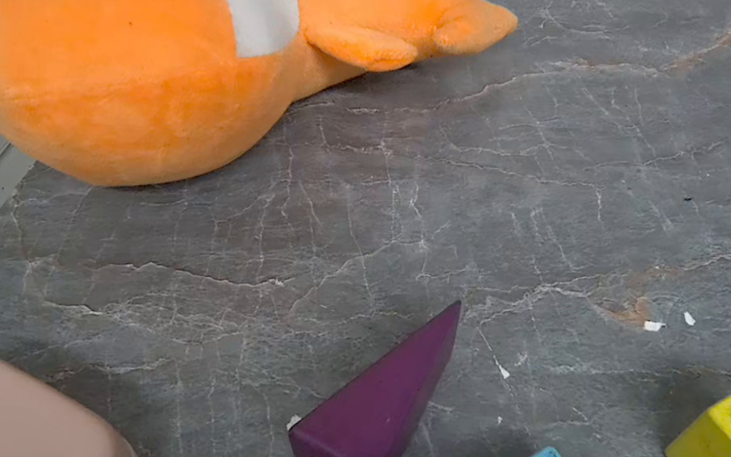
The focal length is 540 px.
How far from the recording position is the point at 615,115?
26.6 cm

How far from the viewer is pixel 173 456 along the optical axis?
16.2 centimetres

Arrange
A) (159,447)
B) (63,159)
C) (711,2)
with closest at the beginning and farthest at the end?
(159,447) → (63,159) → (711,2)

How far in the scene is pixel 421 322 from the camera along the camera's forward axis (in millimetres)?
191

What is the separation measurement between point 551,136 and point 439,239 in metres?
0.082

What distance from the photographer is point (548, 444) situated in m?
0.161

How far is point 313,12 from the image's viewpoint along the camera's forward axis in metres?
0.234

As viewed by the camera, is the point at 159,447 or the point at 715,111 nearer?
the point at 159,447

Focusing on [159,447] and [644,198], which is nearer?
[159,447]

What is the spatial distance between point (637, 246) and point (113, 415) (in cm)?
19.9

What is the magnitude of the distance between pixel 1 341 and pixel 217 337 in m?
0.077

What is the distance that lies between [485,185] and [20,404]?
0.182 meters

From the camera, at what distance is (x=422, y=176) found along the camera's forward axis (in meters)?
0.241

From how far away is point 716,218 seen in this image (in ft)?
0.726

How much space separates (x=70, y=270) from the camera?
0.210 m

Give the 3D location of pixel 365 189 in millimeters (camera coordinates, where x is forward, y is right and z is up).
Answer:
(237, 0, 15)

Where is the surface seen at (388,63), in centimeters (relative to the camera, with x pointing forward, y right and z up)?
(23.4, 1.0, 6.3)

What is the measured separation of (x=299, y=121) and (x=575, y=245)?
137 millimetres

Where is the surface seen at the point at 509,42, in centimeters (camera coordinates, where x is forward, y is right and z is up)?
(30.7, 7.9, 9.3)

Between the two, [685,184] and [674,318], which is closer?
[674,318]

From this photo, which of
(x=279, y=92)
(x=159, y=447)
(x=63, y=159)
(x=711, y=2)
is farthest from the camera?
(x=711, y=2)

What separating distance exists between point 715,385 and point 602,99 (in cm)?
14.7

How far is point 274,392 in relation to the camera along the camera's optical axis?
0.175 meters
